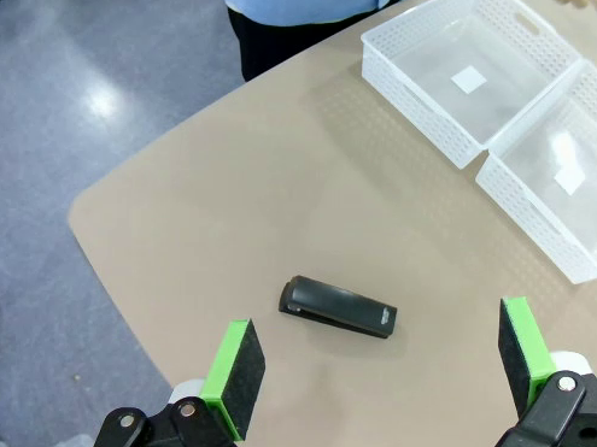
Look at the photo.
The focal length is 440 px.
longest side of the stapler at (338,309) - 4.6 in
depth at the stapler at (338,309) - 16.2 in
